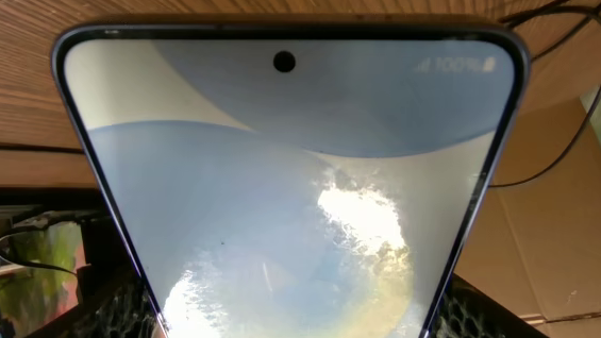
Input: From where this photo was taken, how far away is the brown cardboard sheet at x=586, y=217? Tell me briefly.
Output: Looking through the camera, the brown cardboard sheet at x=586, y=217 is about 28.5 inches away.
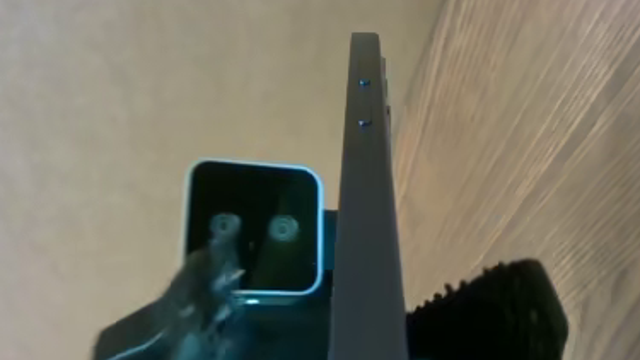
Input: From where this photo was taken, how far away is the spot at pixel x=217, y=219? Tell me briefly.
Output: Looking through the camera, the spot at pixel x=217, y=219 is about 6.8 inches away.
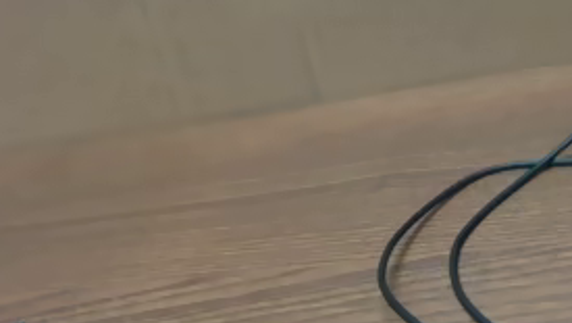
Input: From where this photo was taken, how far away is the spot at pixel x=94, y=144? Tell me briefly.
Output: Looking through the camera, the spot at pixel x=94, y=144 is about 28.4 inches away.
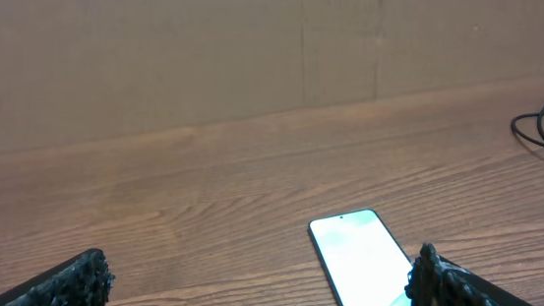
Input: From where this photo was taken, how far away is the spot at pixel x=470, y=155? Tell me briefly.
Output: Looking through the camera, the spot at pixel x=470, y=155 is about 17.5 inches away.
